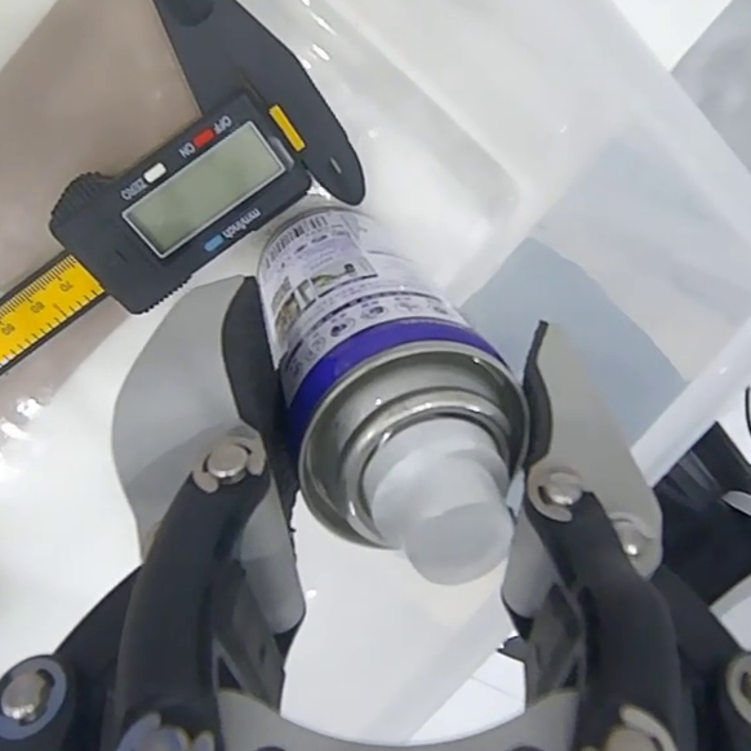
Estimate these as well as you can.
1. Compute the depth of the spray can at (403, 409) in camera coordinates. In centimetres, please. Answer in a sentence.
The spray can at (403, 409) is at a depth of 10.6 cm.
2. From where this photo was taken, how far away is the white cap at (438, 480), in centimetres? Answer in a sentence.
The z-distance from the camera to the white cap at (438, 480) is 10.0 cm.
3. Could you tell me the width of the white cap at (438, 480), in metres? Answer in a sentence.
The physical width of the white cap at (438, 480) comes out to 0.024 m.
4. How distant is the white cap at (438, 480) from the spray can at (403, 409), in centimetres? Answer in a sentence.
The actual distance between the spray can at (403, 409) and the white cap at (438, 480) is close to 1.4 cm.
